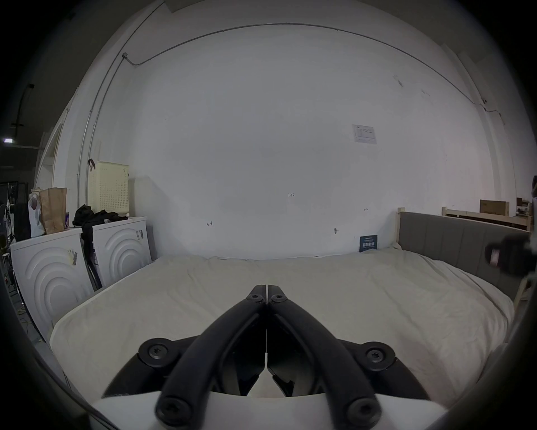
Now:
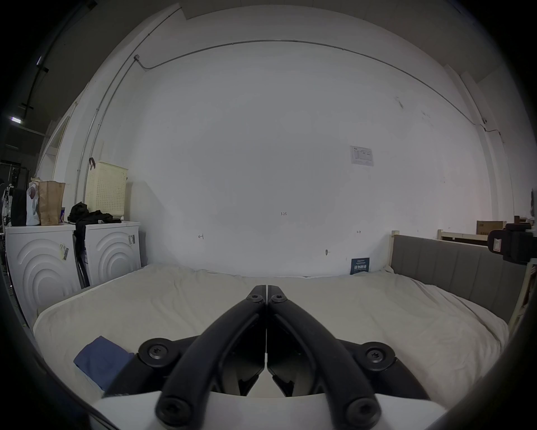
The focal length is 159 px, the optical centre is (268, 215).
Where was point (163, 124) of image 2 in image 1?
[160, 117]
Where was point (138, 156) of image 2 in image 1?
[137, 151]
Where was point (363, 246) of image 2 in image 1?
[370, 224]
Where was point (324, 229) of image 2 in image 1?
[331, 208]
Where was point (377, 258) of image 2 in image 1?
[384, 235]
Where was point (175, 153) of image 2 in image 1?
[176, 143]
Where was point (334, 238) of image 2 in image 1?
[342, 216]
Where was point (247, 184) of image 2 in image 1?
[252, 168]
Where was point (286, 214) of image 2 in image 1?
[294, 195]
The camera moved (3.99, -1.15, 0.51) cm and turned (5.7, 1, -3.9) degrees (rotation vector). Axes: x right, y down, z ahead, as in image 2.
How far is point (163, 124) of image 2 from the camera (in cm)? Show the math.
Same point in image 1: (160, 117)
Lens distortion: too large to triangulate
Depth by eye ≈ 121.6 cm
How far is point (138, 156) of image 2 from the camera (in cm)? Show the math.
Same point in image 1: (137, 151)
Lens distortion: too large to triangulate
Depth by eye ≈ 123.1 cm
